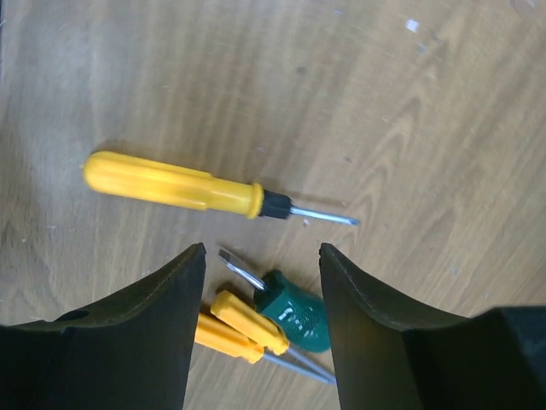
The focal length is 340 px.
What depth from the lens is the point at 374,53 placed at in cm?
16.4

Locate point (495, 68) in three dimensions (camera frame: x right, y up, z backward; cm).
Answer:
(12.3, 7.7, -18.5)

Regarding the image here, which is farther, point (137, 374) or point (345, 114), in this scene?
point (345, 114)

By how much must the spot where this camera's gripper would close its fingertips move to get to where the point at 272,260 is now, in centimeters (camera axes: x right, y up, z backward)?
(0.4, -1.3, -6.0)

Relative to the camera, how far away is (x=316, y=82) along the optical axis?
0.164 m

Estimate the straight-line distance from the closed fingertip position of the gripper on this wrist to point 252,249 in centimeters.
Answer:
5.3

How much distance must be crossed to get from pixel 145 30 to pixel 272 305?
15.1cm

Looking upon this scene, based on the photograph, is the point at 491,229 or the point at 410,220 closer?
the point at 410,220

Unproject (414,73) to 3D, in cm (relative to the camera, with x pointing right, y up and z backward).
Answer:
(7.3, 7.0, -17.4)

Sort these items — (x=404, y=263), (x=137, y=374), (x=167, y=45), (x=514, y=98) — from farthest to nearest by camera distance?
(x=404, y=263), (x=514, y=98), (x=167, y=45), (x=137, y=374)

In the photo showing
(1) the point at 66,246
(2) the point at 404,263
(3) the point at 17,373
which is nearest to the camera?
(3) the point at 17,373

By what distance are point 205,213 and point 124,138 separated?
5.5cm

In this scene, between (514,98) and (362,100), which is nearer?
(362,100)

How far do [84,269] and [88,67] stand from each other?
0.104 metres

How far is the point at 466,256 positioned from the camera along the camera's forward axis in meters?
0.253

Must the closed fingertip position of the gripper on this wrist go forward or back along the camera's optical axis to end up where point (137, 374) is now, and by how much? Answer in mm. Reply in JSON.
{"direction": "back", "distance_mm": 73}

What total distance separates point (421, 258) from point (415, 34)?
0.150m

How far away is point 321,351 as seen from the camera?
0.214 m

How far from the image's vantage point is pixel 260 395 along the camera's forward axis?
0.272 metres

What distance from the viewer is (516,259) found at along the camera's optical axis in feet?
0.889

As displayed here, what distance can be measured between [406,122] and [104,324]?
176 millimetres

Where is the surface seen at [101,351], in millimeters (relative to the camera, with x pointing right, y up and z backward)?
(-32, -26, -61)

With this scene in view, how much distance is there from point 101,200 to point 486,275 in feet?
0.937

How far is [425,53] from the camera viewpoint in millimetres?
171

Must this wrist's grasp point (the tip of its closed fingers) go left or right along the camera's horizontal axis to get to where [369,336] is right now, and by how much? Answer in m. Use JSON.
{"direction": "right", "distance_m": 0.026}

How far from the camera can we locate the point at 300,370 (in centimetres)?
26.6

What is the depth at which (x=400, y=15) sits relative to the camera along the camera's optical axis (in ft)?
0.522
